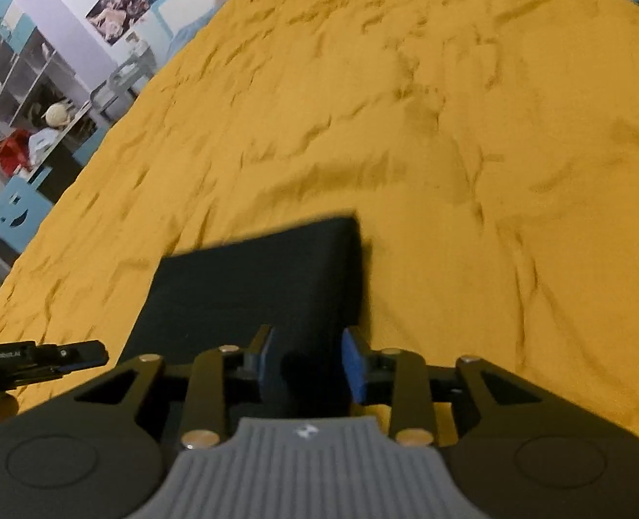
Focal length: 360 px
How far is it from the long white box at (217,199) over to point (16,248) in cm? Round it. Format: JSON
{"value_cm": null}
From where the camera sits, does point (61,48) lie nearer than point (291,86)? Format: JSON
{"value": false}
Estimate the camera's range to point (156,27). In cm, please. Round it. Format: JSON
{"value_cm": 156}
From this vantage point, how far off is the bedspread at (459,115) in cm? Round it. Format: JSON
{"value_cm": 29}
